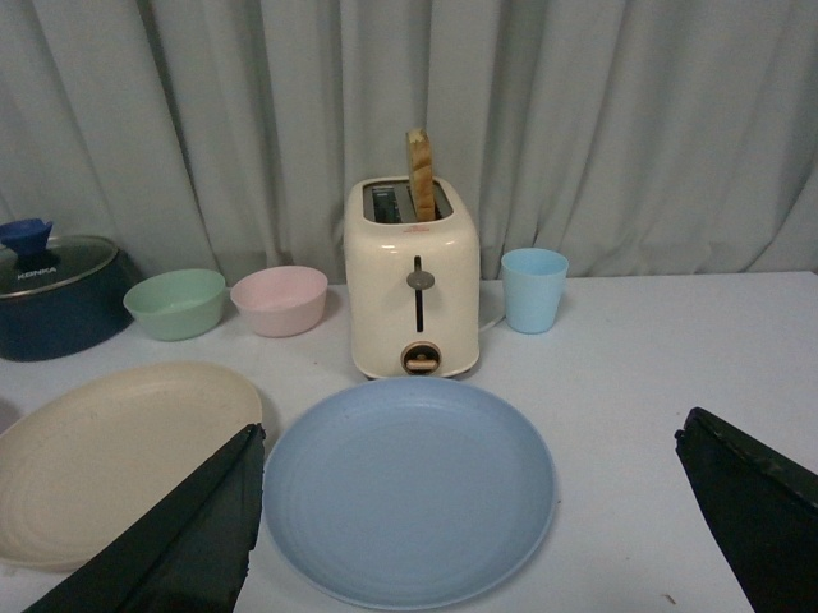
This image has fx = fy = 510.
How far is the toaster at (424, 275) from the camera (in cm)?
48.3
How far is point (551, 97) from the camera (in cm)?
57.6
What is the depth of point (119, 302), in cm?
63.2
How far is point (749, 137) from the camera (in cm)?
62.1
